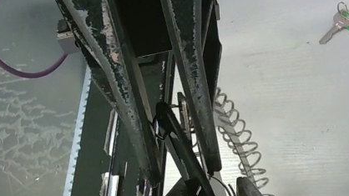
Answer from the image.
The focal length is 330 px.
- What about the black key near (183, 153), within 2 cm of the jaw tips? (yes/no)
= no
